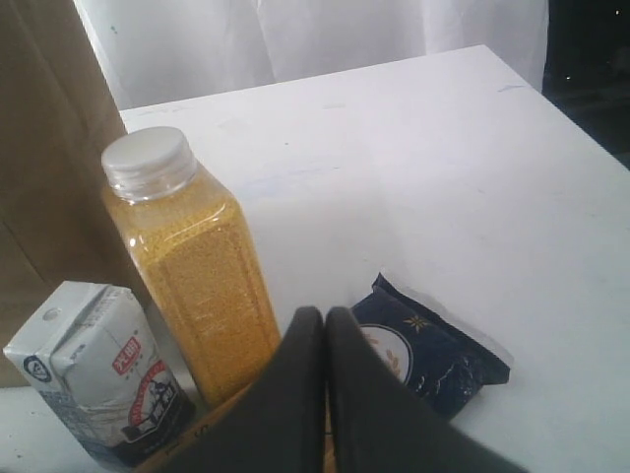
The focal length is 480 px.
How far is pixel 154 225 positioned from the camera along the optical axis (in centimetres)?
21.9

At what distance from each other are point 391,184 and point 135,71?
1.710 ft

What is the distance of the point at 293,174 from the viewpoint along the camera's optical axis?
483 mm

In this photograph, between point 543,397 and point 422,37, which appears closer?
point 543,397

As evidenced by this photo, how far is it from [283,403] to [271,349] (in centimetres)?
20.6

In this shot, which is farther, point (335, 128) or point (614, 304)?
point (335, 128)

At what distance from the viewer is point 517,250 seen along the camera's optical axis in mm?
348

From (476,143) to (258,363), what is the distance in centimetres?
31.7

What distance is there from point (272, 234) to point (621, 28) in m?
1.670

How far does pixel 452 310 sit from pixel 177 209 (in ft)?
0.613

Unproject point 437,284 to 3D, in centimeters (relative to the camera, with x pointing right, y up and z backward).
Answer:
(8.5, -4.8, -33.4)

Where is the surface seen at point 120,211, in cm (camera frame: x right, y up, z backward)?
(-9.1, 0.2, -22.9)

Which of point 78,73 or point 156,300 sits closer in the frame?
point 156,300

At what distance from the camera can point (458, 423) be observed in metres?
0.253

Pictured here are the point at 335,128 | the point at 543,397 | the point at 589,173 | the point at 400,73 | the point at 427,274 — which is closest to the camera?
the point at 543,397

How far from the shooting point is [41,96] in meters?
0.268

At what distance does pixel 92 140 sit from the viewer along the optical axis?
30.6cm

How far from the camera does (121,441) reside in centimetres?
24.2

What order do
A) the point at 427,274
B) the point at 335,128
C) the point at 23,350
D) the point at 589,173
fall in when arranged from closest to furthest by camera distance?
the point at 23,350 → the point at 427,274 → the point at 589,173 → the point at 335,128

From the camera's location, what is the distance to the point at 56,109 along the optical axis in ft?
0.912

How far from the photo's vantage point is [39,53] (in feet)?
0.871

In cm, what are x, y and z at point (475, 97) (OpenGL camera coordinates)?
(18.5, 13.5, -55.7)

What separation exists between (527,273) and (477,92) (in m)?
0.304
